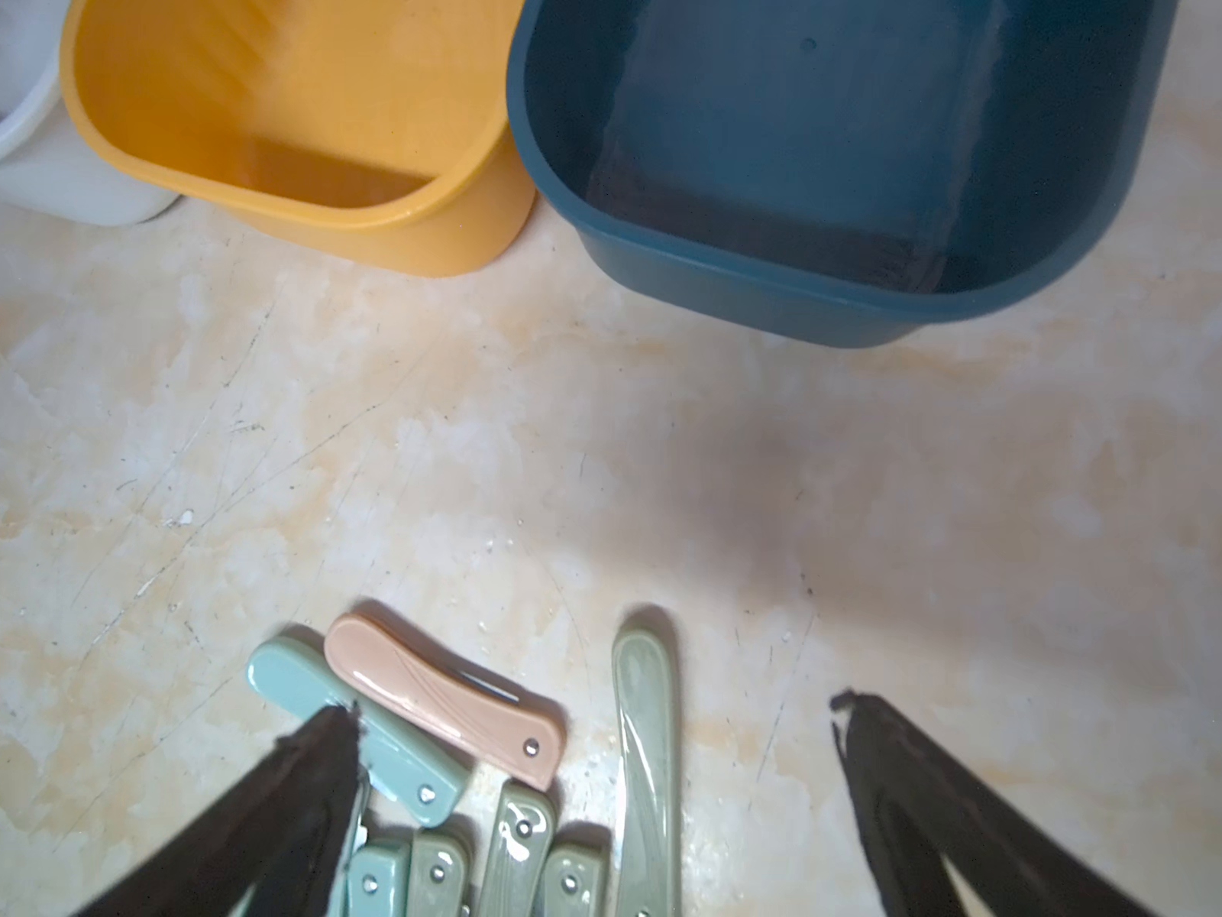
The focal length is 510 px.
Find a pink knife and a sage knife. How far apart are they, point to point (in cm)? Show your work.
Pink knife: at (443, 698), depth ≈ 19.3 cm
Sage knife: at (642, 756), depth ≈ 18.7 cm
Offset across the image ≈ 7.6 cm
Depth offset = 19.3 - 18.7 = 0.6 cm
Straight-line distance = sqrt(offset across the image^2 + depth offset^2) = sqrt(7.6^2 + 0.6^2) = 7.6 cm
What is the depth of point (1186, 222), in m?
0.183
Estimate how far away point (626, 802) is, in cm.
18.7
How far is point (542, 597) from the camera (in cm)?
20.1
